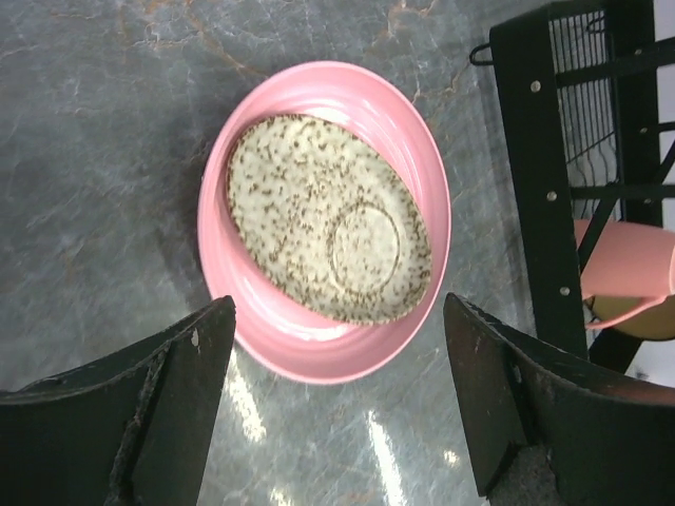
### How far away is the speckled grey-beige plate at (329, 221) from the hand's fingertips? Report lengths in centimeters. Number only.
13.2

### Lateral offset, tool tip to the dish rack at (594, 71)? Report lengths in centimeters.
19.3 to the right

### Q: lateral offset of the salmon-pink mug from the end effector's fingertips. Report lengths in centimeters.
27.8 to the right

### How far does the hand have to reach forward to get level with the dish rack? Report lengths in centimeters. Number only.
22.5

